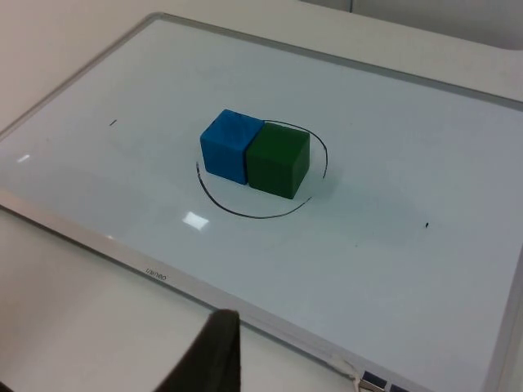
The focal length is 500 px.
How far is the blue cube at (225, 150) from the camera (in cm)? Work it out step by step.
True size ≈ 6.7 cm
Edges: (218, 176), (237, 113)
Size in the image = √((237 − 218)² + (176 − 113)²) = 66 px
Distance = focal length × true size ÷ size in the image = 500 × 6.7 ÷ 66 = 50.8 cm
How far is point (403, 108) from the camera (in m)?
0.580
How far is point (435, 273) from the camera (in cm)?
43.5
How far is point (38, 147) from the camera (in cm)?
58.0
